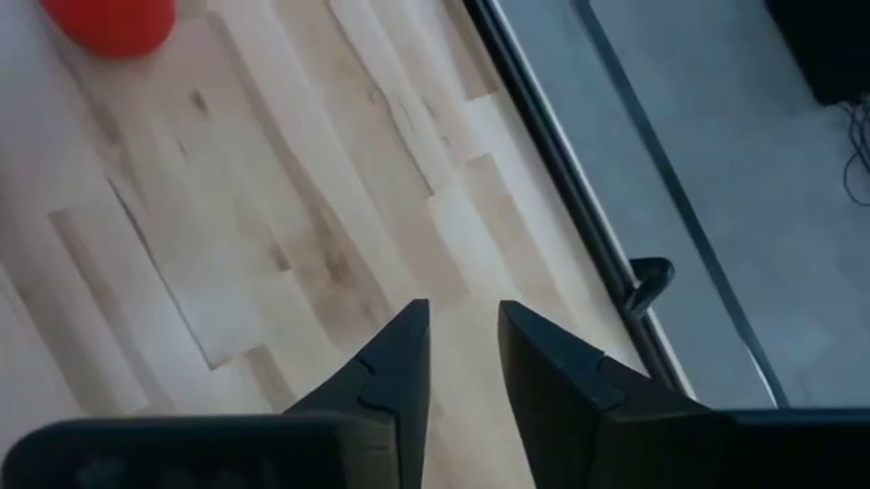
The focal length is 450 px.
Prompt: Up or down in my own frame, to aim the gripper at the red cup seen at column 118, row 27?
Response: up

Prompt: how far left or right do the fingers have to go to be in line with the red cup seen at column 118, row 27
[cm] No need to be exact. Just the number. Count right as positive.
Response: -23

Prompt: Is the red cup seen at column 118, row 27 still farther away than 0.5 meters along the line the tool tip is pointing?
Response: no

